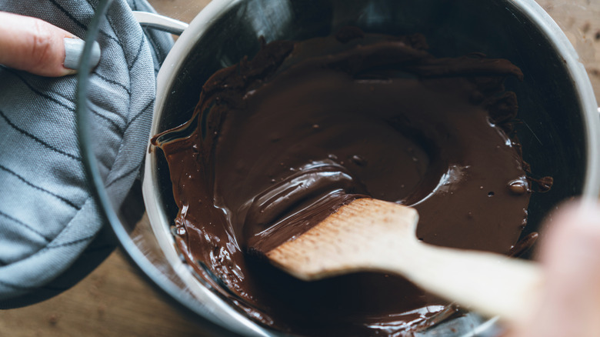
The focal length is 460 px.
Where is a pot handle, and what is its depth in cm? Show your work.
Pixel: (160, 22)
Endpoints: (133, 15), (185, 28)
Size in the image = sqrt((185 - 133)**2 + (28 - 15)**2) = 54 px
Actual size ~ 2.4 cm
Depth = focal length * actual size / size in the image = 460 * 2.4 / 54 = 20.4 cm
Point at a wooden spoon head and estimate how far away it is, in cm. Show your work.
Pixel: (348, 239)
Endpoints: (277, 265), (417, 215)
Size in the image = sqrt((417 - 277)**2 + (265 - 215)**2) = 149 px
Actual size ~ 5.9 cm
Depth = focal length * actual size / size in the image = 460 * 5.9 / 149 = 18.2 cm
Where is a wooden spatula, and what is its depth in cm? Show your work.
Pixel: (411, 258)
Endpoints: (268, 251), (538, 291)
Size in the image = sqrt((538 - 268)**2 + (291 - 251)**2) = 273 px
Actual size ~ 10.3 cm
Depth = focal length * actual size / size in the image = 460 * 10.3 / 273 = 17.4 cm
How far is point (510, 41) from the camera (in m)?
0.209
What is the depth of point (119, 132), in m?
0.188
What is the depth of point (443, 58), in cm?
23.2
